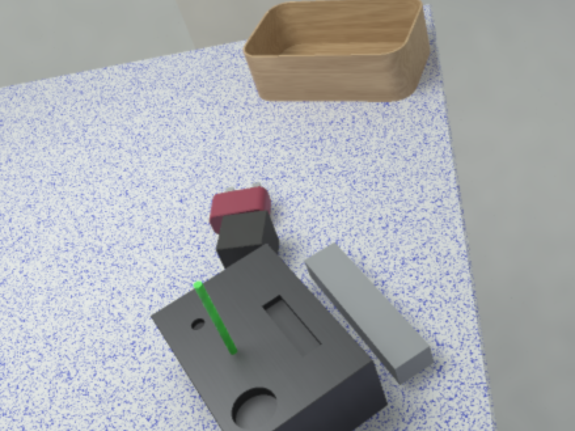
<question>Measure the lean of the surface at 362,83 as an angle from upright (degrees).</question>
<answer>about 0°</answer>
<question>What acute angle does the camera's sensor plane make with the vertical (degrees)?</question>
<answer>about 41°</answer>
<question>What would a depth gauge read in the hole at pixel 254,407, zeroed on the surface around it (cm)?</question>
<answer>about 0.8cm</answer>
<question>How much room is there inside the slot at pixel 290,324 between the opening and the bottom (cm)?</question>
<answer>about 0.5cm</answer>
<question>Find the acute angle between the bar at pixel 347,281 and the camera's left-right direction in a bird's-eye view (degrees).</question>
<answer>about 62°</answer>
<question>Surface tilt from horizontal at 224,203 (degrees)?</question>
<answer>about 0°</answer>
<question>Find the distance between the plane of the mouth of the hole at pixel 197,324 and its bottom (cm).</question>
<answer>about 0.5cm</answer>
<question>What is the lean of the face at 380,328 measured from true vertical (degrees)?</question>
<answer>about 90°</answer>
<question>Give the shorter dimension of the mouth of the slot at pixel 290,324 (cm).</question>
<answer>about 1.3cm</answer>
